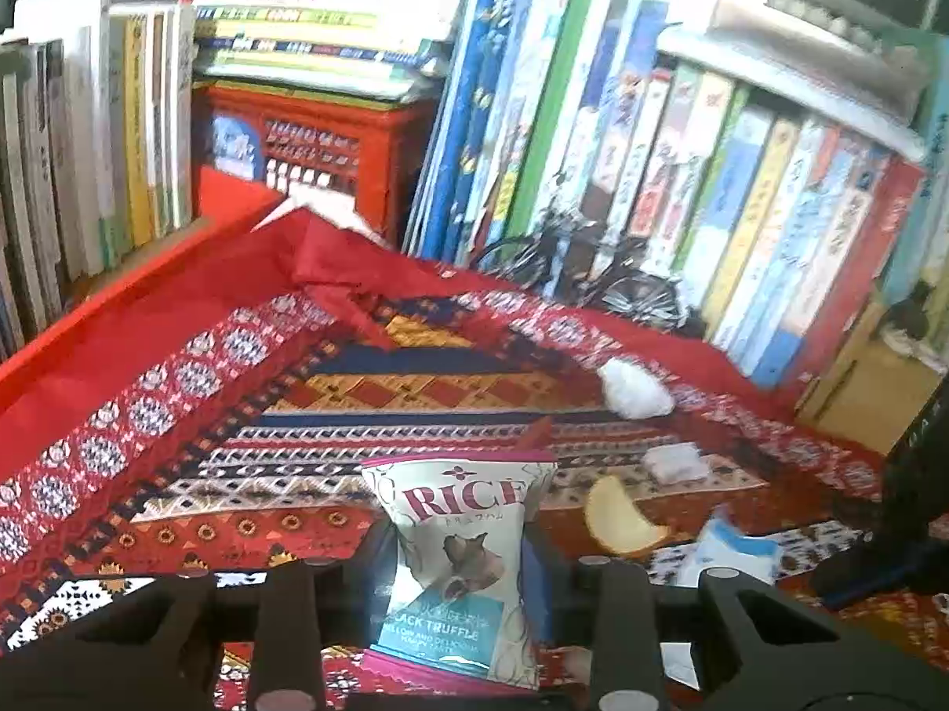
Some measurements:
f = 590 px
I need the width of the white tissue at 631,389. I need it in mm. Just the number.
49

